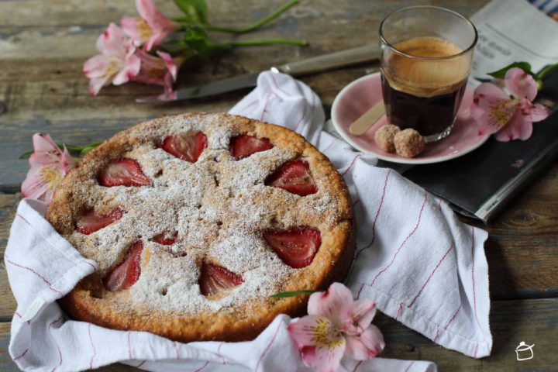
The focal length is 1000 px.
distance camera to the round strawberry cake (inches): 30.0
viewer distance to the baked strawberry slice at (295, 245) (inches): 29.8
distance between the glass of espresso at (425, 68) and the small wooden spoon at (367, 119) (inches): 3.2
camera-to-small wooden spoon distance (inches): 35.9
distance from camera to the pink saucer (inches): 35.2
estimated depth of the glass of espresso at (425, 68) (inches): 33.7
the spot at pixel (139, 44) vs the spot at pixel (436, 302) farther: spot at pixel (139, 44)
